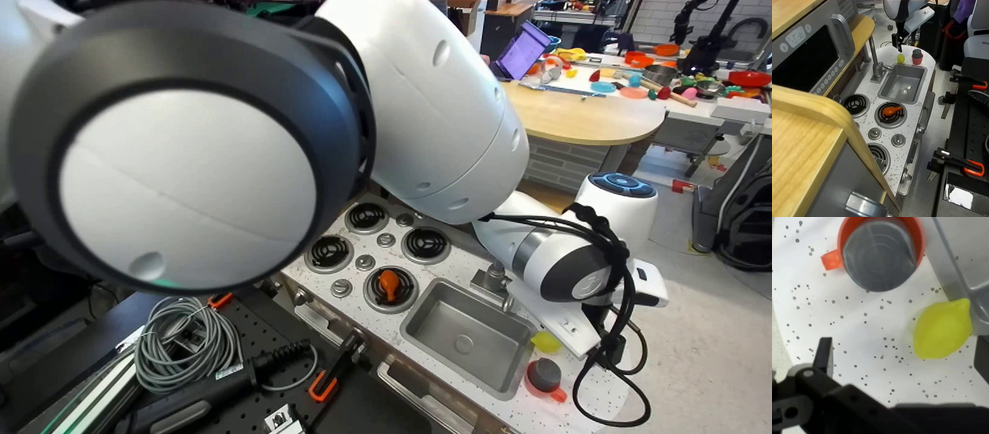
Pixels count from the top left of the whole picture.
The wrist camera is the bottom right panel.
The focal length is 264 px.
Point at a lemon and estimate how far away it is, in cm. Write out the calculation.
Location: (942, 329)
Endpoints: (913, 331), (971, 326)
Size in the image = √((971 - 913)² + (331 - 326)²) = 58 px
Real size ≈ 4.5 cm
Distance = focal length · real size / size in the image = 264 · 4.5 / 58 = 20.5 cm
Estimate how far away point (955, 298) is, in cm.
22.1
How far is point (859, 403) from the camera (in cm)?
8.8
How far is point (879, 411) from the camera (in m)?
0.08
